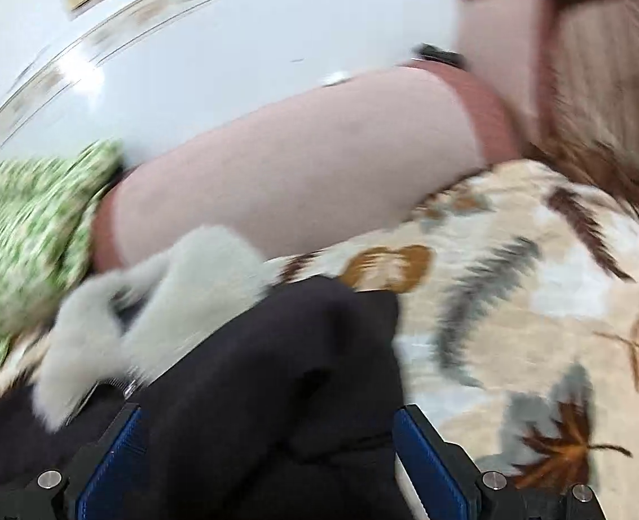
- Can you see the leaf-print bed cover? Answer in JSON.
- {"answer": true}
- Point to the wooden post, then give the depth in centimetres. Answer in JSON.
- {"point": null, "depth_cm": null}
